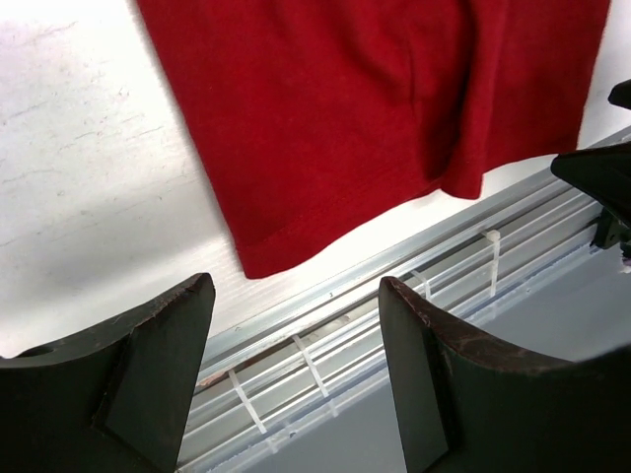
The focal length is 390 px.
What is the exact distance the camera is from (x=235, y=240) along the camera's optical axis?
18.5 cm

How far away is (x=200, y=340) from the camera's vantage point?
13.4cm

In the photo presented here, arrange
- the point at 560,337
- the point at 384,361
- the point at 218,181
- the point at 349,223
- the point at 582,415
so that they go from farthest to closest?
the point at 560,337
the point at 384,361
the point at 349,223
the point at 218,181
the point at 582,415

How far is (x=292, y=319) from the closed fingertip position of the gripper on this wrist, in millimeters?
100

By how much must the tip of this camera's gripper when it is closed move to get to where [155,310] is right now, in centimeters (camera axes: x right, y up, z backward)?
(-3.6, -0.2, 4.6)

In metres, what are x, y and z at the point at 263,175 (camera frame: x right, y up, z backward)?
(-0.020, 0.029, -0.174)

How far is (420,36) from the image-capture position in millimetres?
170

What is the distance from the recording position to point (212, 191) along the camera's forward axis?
0.566 feet

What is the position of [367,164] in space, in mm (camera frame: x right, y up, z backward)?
(30, 38, -195)

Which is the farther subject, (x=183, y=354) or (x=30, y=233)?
(x=30, y=233)

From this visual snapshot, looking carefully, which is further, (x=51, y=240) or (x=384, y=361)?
(x=384, y=361)

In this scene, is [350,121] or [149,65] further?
[350,121]

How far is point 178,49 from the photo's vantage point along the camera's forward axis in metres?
0.14

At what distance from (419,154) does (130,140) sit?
13.8cm

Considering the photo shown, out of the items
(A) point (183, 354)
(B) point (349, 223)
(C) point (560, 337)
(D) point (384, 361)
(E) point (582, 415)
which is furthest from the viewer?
(C) point (560, 337)

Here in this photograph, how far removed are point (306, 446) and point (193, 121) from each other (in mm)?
277

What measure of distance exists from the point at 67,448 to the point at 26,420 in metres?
0.01

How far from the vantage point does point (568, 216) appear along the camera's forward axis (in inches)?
12.90

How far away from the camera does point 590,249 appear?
0.37m

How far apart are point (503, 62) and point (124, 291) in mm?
221

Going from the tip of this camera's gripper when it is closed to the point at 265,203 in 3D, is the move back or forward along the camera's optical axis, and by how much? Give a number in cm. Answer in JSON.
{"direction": "forward", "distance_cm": 3.1}

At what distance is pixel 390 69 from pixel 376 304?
0.515 ft

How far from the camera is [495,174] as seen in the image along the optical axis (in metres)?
0.25

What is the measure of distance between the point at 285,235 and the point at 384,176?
60 millimetres

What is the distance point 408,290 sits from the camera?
0.12m

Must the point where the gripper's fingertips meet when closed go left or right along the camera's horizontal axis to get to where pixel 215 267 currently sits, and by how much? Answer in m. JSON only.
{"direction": "left", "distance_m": 0.041}

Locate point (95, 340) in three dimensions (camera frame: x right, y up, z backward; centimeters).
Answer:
(-4.6, -2.2, -8.4)
